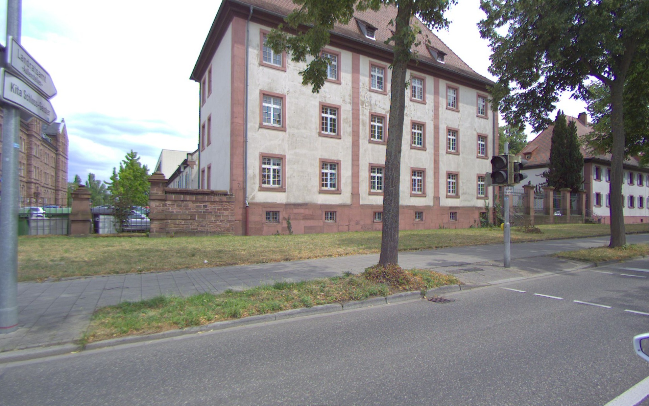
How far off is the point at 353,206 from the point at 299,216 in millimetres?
3828

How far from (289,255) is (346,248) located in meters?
2.13

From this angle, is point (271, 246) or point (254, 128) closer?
point (271, 246)

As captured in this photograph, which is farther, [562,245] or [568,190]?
[568,190]

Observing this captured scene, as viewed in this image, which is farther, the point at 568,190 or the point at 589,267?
the point at 568,190

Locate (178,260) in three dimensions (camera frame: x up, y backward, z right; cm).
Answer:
(-136, -865, -385)

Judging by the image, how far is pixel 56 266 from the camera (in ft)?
25.7

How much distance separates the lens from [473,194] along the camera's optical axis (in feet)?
90.8

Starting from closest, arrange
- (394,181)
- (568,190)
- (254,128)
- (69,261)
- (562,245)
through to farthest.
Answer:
(394,181) < (69,261) < (562,245) < (254,128) < (568,190)

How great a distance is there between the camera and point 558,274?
8173 mm

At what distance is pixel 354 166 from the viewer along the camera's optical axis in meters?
21.4

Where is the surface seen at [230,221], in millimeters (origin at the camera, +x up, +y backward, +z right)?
(-790, -17102, -4947)

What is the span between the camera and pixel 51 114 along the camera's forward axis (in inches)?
195

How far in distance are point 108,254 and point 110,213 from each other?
23.3 ft

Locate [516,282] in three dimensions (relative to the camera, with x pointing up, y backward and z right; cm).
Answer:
(-162, -731, 416)

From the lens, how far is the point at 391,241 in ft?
22.4

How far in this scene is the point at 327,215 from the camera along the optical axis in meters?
20.5

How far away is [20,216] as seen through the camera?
43.5ft

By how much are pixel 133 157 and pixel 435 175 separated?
3210 cm

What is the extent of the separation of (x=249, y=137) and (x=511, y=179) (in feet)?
43.2

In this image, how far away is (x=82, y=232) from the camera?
14.0m

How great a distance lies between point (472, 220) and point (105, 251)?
2570 cm

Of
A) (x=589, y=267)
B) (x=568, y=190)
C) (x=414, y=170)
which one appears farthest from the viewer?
(x=568, y=190)
